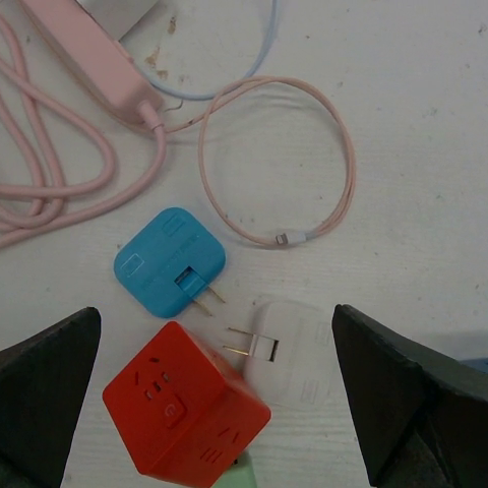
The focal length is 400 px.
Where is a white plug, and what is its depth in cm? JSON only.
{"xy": [290, 365], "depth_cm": 25.5}
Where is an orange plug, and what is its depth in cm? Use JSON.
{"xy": [186, 414], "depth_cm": 18.9}
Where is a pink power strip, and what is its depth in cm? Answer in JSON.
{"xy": [94, 55], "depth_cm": 24.8}
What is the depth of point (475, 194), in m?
0.294
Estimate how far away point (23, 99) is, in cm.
28.2
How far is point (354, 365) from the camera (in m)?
0.124
